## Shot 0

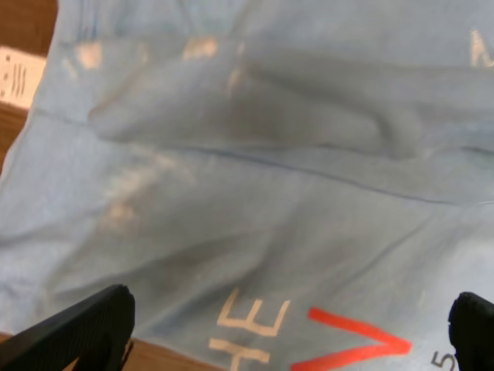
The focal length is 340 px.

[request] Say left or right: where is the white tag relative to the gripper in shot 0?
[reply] Left.
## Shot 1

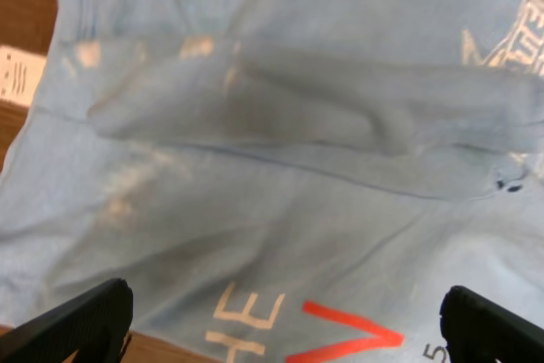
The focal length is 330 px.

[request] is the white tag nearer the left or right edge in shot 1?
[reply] Left.
